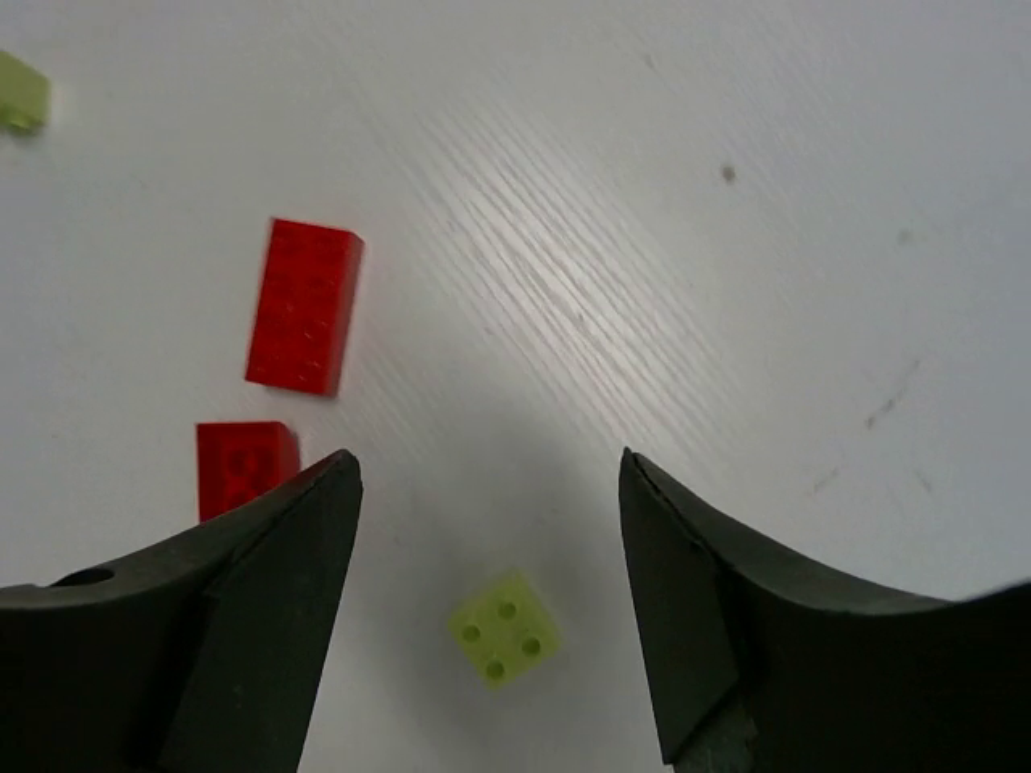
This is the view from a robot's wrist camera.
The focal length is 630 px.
Can you estimate how wide the lime-green lego at (x=503, y=628) actually is, in centimeters?
=> 3.3
What's the camera's distance to the lime-green lego at (x=503, y=628), in centimeters?
=> 23.5
